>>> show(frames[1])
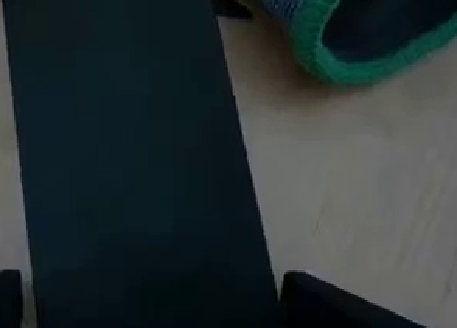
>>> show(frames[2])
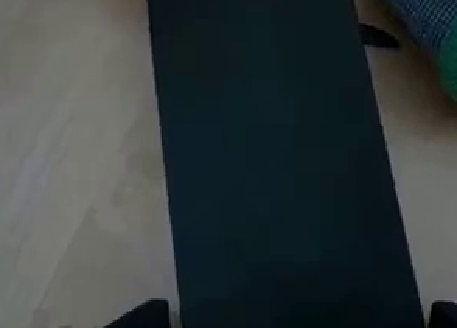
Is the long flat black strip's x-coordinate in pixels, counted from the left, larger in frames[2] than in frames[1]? yes
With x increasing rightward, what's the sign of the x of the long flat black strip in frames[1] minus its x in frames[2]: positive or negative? negative
